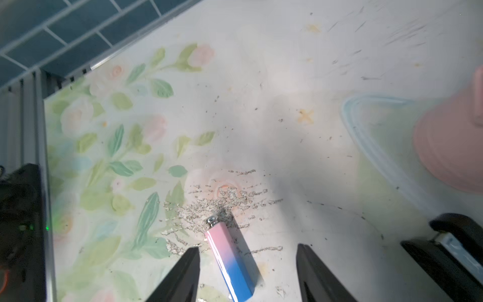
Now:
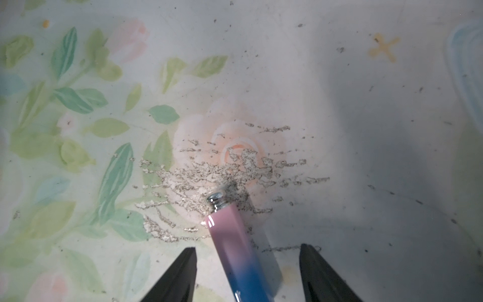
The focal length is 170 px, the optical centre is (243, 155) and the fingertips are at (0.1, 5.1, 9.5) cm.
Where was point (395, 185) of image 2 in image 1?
[323, 199]
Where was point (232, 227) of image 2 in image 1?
[222, 237]
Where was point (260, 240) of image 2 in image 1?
[242, 247]
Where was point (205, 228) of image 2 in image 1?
[207, 243]
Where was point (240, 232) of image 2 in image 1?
[228, 240]
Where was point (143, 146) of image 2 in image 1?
[165, 193]
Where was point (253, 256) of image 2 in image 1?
[238, 258]
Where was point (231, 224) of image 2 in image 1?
[221, 235]
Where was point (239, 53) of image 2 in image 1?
[222, 128]
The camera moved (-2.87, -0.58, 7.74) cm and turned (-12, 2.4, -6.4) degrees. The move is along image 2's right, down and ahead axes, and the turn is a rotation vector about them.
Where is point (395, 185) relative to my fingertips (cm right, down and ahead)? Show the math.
Same point in image 1: (323, 199)
Lens distortion: small
Corrected for the turn = (323, 199) rotated by (12, -2.4, 6.4) degrees = (309, 170)
Parallax in x = 309 - 395 = -86 px
Pixels from centre = 309 - 243 = 66 px
Depth = (focal length × move right - pixels from centre × move ahead) / parallax = (170 × (-2.87) - 66 × 7.74) / (-86) = (-487.9 - 510.84) / (-86) = -998.74 / (-86) = 11.6 cm
Right of the camera ≈ 10.5 cm
Down from the camera ≈ 1.9 cm
Offset = (right, down, depth) - fingertips = (10.5, 1.9, 11.6) - (0.1, 5.1, 9.5) = (10.4, -3.2, 2.1) cm
If I closed now, would that point be between the fingertips? no
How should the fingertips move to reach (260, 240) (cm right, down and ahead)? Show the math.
Same point in image 1: (242, 247)
Lens distortion: small, but non-square pixels can throw off triangulation
Depth ≈ 12.3 cm
Right of the camera ≈ 1.2 cm
Down from the camera ≈ 5.7 cm
Offset = (right, down, depth) - fingertips = (1.2, 5.7, 12.3) - (0.1, 5.1, 9.5) = (1.1, 0.6, 2.8) cm
If I closed now, would that point be between the fingertips? no
